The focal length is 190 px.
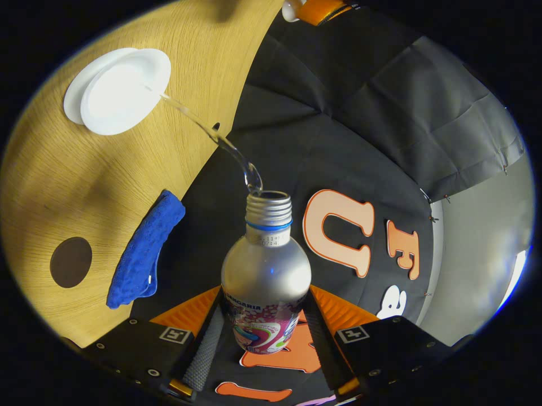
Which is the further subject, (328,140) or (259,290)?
(328,140)

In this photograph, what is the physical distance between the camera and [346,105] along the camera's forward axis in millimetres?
592

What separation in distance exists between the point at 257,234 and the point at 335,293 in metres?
0.490

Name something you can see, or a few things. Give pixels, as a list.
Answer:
- water bottle [266, 276]

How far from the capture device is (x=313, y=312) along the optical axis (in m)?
0.096

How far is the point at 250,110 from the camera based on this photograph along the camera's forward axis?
23.11 inches

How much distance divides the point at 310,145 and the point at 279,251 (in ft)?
2.054

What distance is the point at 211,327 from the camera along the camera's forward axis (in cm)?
7.9

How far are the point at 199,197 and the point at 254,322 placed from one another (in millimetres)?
471

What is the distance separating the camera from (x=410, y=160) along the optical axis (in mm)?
705

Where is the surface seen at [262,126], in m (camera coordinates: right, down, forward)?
(-0.027, -0.319, 0.614)

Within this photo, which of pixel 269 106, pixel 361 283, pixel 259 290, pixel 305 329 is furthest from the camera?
pixel 269 106

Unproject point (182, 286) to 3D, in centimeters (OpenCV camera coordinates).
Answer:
(-23.3, 25.0, 39.0)

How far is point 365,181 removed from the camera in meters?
0.670

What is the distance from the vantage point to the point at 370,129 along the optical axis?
0.649 meters

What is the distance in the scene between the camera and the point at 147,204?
0.998 ft

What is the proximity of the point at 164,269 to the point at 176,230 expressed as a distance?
131 millimetres

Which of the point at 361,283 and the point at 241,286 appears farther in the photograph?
the point at 361,283
